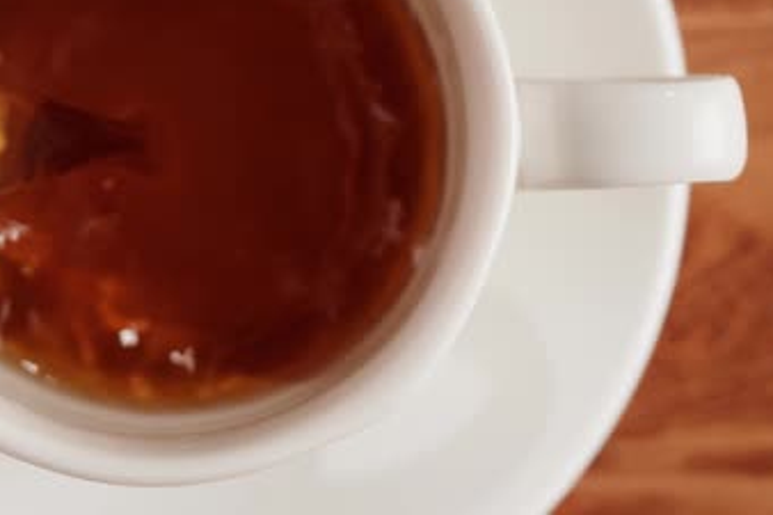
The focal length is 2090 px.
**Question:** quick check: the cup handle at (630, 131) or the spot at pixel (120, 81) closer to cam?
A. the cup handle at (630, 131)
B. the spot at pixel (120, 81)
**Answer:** A.

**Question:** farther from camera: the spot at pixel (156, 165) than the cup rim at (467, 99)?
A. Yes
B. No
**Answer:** A.

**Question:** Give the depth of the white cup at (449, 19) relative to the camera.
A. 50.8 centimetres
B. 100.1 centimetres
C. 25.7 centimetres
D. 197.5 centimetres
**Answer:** C.

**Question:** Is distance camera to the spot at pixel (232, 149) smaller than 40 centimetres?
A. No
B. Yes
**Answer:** B.

